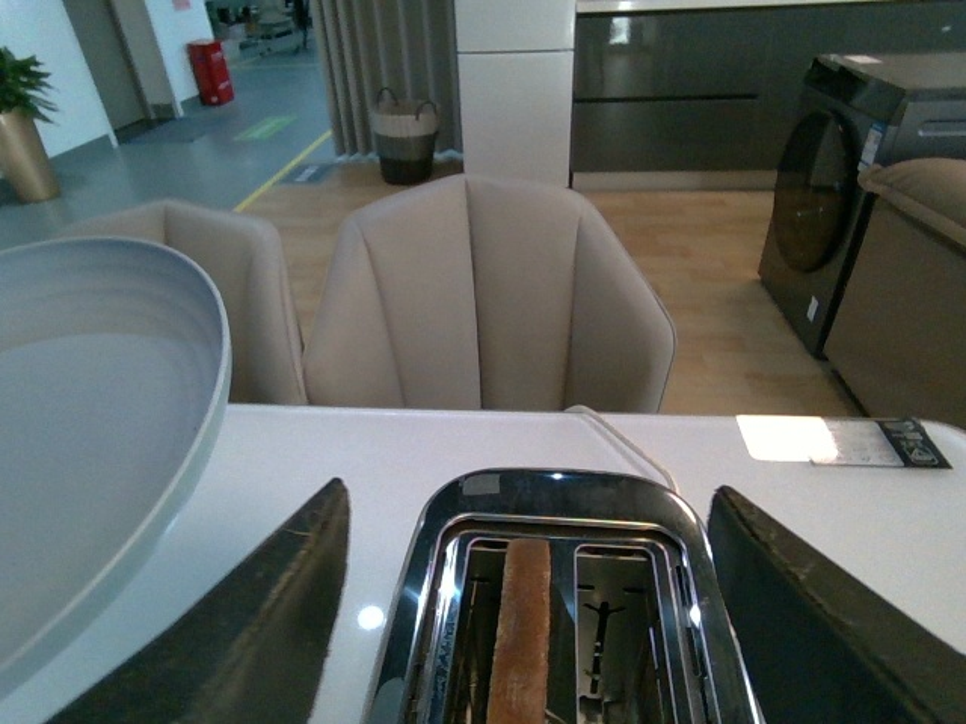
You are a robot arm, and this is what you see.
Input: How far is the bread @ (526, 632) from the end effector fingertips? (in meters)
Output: 0.13m
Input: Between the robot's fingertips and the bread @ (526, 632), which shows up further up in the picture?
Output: The robot's fingertips
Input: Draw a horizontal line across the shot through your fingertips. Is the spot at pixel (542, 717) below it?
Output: Yes
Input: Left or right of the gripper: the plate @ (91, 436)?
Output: Left
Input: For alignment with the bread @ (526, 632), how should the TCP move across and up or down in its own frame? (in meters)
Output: Right 0.01m, down 0.11m
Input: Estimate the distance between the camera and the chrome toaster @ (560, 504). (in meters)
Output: 0.31m
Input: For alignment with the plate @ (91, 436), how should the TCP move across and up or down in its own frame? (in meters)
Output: Left 0.15m, down 0.06m
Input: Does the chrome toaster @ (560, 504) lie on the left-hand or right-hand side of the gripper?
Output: Right
